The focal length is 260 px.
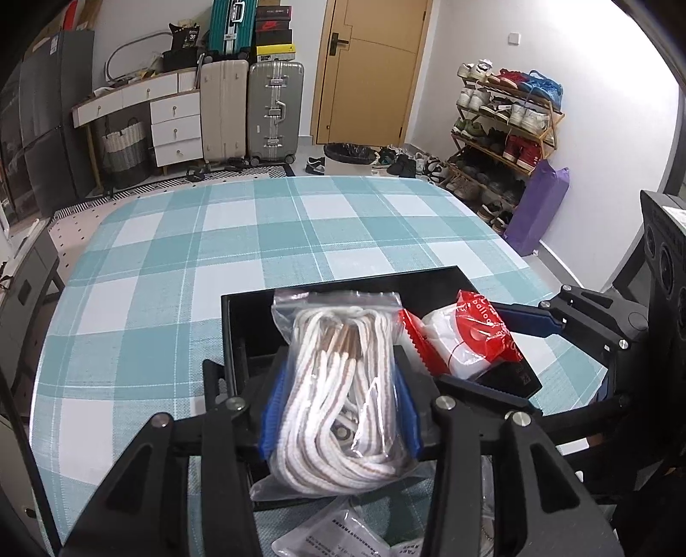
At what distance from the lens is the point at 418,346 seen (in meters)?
0.140

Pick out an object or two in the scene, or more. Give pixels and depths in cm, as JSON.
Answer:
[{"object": "black tray", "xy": [429, 278], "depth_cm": 19.4}]

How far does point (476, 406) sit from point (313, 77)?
2.322 m

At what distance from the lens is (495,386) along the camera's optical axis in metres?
0.156

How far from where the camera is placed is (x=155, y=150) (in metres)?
1.242

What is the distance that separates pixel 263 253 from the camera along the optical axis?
11.52 inches

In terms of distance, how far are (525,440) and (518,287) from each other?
1.095 feet

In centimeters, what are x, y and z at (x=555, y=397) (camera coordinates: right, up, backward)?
(23.0, -12.1, -19.4)

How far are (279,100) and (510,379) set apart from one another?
1758 mm

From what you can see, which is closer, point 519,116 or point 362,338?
point 362,338

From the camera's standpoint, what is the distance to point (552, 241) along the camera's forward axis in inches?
45.30

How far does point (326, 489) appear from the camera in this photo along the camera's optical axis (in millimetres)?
72

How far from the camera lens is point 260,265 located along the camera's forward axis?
0.908 feet

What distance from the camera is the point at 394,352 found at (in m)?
0.117

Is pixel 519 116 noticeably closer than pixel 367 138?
Yes

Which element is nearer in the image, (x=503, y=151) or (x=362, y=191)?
(x=362, y=191)

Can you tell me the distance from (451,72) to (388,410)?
2.457m

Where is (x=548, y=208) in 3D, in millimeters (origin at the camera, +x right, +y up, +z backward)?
(1075, 396, -1013)
